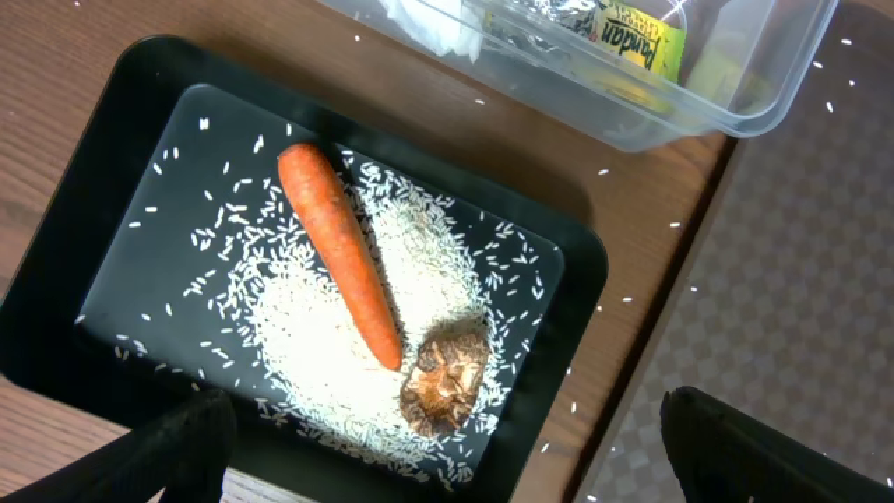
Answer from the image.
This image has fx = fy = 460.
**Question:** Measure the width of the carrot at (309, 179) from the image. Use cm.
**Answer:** 2.4 cm

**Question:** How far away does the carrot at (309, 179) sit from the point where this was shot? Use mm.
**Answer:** 238 mm

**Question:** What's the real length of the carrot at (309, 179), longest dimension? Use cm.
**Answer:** 12.9 cm

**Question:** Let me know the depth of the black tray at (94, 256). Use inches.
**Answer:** 9.9 in

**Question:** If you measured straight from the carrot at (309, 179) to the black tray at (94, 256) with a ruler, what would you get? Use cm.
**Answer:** 13.1 cm

